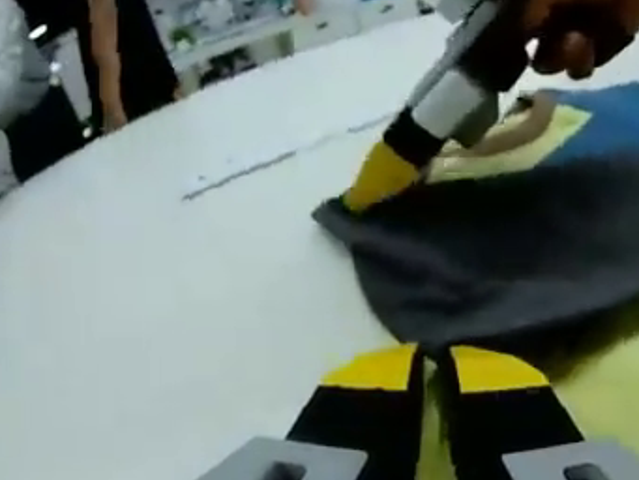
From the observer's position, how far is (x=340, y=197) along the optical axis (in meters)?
0.26

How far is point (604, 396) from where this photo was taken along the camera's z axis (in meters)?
0.10

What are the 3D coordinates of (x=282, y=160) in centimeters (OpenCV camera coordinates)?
(-3.7, -7.4, 37.3)

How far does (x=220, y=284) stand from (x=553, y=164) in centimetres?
22.2

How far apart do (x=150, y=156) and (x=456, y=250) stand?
510mm

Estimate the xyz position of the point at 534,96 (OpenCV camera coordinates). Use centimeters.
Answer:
(17.6, -11.9, 27.9)

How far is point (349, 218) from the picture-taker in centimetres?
24.1

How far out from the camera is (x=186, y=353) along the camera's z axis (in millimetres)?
206

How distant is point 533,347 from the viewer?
0.429 ft

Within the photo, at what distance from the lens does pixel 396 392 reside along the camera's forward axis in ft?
0.29

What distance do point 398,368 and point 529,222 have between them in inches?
4.97

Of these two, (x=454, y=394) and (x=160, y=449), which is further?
(x=160, y=449)

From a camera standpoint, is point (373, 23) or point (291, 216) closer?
point (291, 216)

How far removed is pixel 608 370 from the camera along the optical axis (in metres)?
0.11

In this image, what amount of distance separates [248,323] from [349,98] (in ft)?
1.11

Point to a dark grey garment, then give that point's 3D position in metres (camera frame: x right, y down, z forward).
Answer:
(564, 235), at (0.117, 0.001, 0.166)

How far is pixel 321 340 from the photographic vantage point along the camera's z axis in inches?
7.21

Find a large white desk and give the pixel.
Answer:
(96, 300)

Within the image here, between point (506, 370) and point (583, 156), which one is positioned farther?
point (583, 156)
